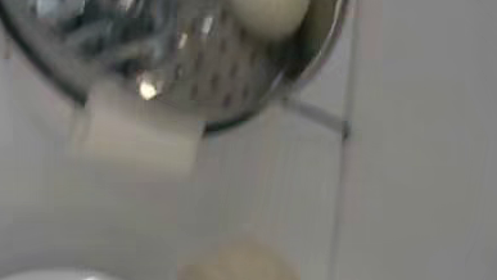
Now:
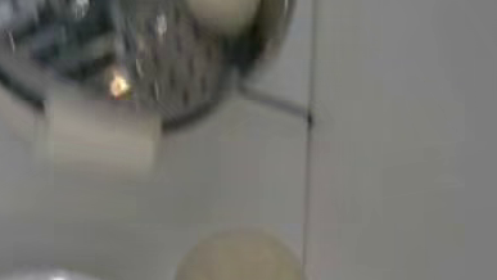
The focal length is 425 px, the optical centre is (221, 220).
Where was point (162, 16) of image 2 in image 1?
[208, 16]
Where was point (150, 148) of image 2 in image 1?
[191, 149]
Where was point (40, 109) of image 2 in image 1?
[81, 104]
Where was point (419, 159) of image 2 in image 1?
[463, 181]
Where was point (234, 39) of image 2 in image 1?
[279, 44]
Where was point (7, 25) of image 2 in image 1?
[52, 15]
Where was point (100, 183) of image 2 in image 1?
[130, 184]
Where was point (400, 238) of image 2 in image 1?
[438, 261]
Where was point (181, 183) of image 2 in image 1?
[211, 189]
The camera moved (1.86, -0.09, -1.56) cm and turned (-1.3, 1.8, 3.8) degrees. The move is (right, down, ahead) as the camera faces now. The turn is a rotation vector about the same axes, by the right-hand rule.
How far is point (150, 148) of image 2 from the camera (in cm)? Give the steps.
Match in image 1: (191, 149)
Lens distortion: small
Without the rotation = (191, 149) rotated by (1.3, -1.8, -3.8) degrees = (172, 141)
Disparity in x = 172 − 150 = 22 px
Pixels from centre = 172 − 221 = -49 px
Depth = (focal length × move right − pixels from centre × move ahead) ÷ disparity = (425 × 1.86 − (-49) × (-1.56)) ÷ 22 = (790.5 − 76.44) ÷ 22 = 714.06 ÷ 22 = 32.5 cm
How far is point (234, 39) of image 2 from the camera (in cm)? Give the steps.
Match in image 1: (279, 44)
Lens distortion: small
Without the rotation = (279, 44) rotated by (1.3, -1.8, -3.8) degrees = (254, 30)
Disparity in x = 254 − 234 = 20 px
Pixels from centre = 254 − 221 = 33 px
Depth = (focal length × move right − pixels from centre × move ahead) ÷ disparity = (425 × 1.86 − 33 × (-1.56)) ÷ 20 = (790.5 − (-51.48)) ÷ 20 = 841.98 ÷ 20 = 42.1 cm
